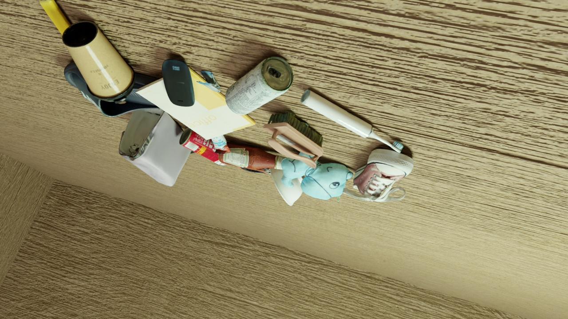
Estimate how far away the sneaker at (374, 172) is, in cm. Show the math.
Opposite edges: (343, 191), (405, 191)
Physical span parallel to the image plane: about 13.1 cm
Apparent span = 405 - 343 = 62 px
Focal length: about 410 px
Depth = focal length * physical span / apparent span = 410 * 13.1 / 62 = 86.6 cm
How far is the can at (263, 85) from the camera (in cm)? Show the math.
Opposite edges: (227, 105), (290, 66)
Physical span parallel to the image plane: about 12.2 cm
Apparent span = sqrt((290 - 227)^2 + (105 - 66)^2) = 74 px
Depth = focal length * physical span / apparent span = 410 * 12.2 / 74 = 67.6 cm
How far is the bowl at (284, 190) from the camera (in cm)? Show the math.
Opposite edges: (273, 169), (291, 205)
Physical span parallel to the image plane: about 10.9 cm
Apparent span = sqrt((291 - 273)^2 + (205 - 169)^2) = 40 px
Depth = focal length * physical span / apparent span = 410 * 10.9 / 40 = 111.7 cm
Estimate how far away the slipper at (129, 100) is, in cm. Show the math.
Opposite edges: (65, 66), (154, 81)
Physical span parallel to the image plane: about 19.2 cm
Apparent span = sqrt((154 - 65)^2 + (81 - 66)^2) = 90 px
Depth = focal length * physical span / apparent span = 410 * 19.2 / 90 = 87.5 cm
